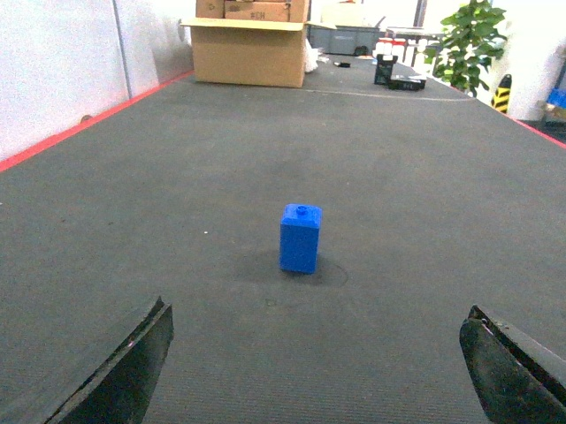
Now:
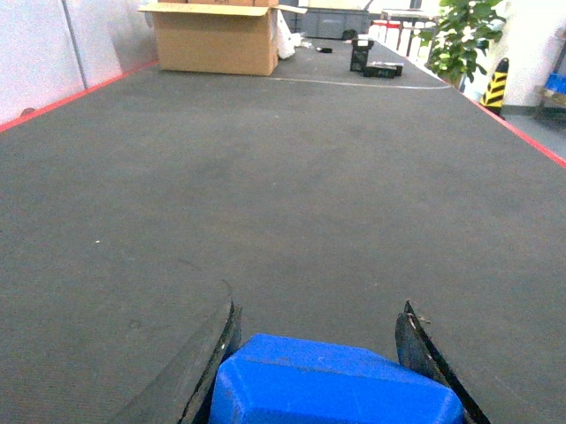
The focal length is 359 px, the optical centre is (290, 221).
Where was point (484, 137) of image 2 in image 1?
[523, 143]
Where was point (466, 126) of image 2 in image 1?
[503, 134]
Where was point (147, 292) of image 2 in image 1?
[271, 276]
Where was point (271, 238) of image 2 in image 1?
[365, 230]
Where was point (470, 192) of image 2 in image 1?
[529, 191]
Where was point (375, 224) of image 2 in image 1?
[454, 219]
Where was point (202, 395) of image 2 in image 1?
on the gripper
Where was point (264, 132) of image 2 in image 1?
[318, 138]
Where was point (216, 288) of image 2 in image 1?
[333, 272]
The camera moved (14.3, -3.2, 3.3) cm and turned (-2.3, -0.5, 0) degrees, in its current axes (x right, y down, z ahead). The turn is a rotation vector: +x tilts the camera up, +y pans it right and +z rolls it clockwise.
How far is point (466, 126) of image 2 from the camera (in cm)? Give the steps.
In image 1: (503, 134)
Lens distortion: small
Without the rotation = (503, 134) rotated by (2.3, 0.5, 0) degrees = (510, 118)
Parallax in x = 510 - 466 = 44 px
Pixels from centre = 510 - 290 = 220 px
Depth = (focal length * move right - pixels from centre * move ahead) / parallax = (359 * 14.3 - 220 * 3.3) / 44 = (5133.7 - 726) / 44 = 4407.7 / 44 = 100.2 cm
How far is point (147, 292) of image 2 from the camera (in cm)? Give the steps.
In image 1: (271, 276)
Lens distortion: small
Without the rotation = (271, 276) rotated by (2.3, 0.5, 0) degrees = (274, 261)
Parallax in x = 274 - 147 = 127 px
Pixels from centre = 274 - 290 = -16 px
Depth = (focal length * move right - pixels from centre * move ahead) / parallax = (359 * 14.3 - (-16) * 3.3) / 127 = (5133.7 - (-52.8)) / 127 = 5186.5 / 127 = 40.8 cm
